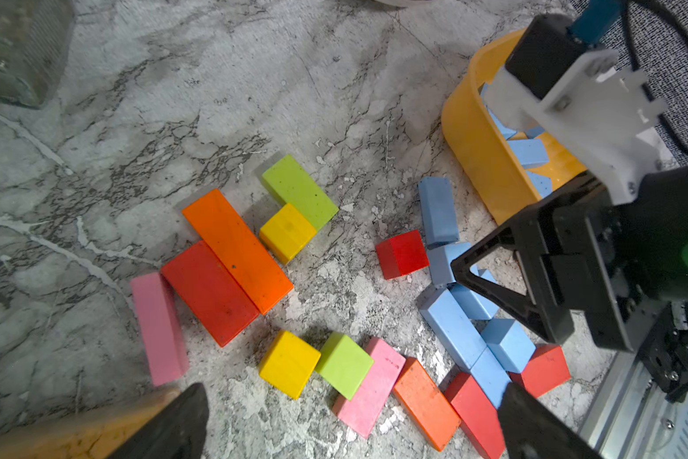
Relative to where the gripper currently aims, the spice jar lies 19.2cm left and 11.0cm up.
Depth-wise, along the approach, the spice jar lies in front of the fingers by 13.7cm.
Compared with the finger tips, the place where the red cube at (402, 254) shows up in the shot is higher.
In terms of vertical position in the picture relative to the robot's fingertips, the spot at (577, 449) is further down.
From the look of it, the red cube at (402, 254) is 23.0cm from the camera.
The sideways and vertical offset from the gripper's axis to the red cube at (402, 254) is 4.2cm right and 3.2cm down.
